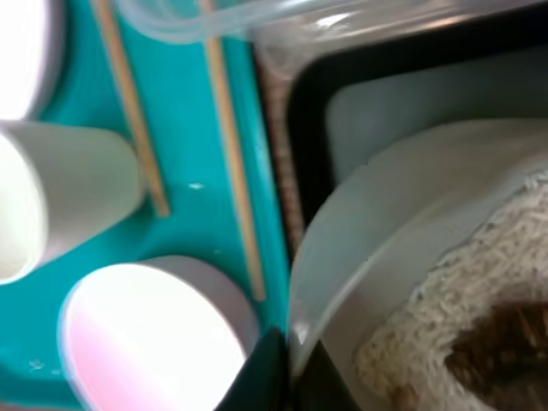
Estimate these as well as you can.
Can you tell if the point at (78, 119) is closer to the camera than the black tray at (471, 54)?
No
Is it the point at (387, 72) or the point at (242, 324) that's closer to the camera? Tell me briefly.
The point at (387, 72) is closest.
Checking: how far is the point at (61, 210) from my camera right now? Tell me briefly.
About 18.0 centimetres from the camera.
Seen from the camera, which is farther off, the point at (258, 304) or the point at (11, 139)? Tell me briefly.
The point at (258, 304) is deeper.
